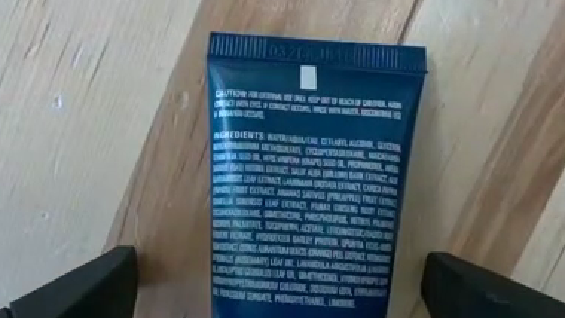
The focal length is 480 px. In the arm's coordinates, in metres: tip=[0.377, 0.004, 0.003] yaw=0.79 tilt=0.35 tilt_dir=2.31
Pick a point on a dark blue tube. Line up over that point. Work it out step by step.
Dark blue tube: pixel (312, 207)
Spot straight below the gripper: (283, 279)
Error right in the picture ≈ 0.004 m
Error up in the picture ≈ 0.017 m
Picture right, in the arm's axes = (cos(yaw), sin(yaw)) = (cos(0.79), sin(0.79)) = (0.704, 0.710)
Picture up, in the arm's axes = (-sin(yaw), cos(yaw)) = (-0.710, 0.704)
Move = error right × picture right + error up × picture up = 0.004 × (0.704, 0.710) + 0.017 × (-0.710, 0.704) = (-0.009, 0.015) m
New position = tip + move = (0.377, 0.004) + (-0.009, 0.015) = (0.368, 0.019) m
Distance to move = √((-0.009)² + 0.015²) = 0.017 m
Lined up before the move (within 0.02 m)? 0.017 < 0.02, so yes
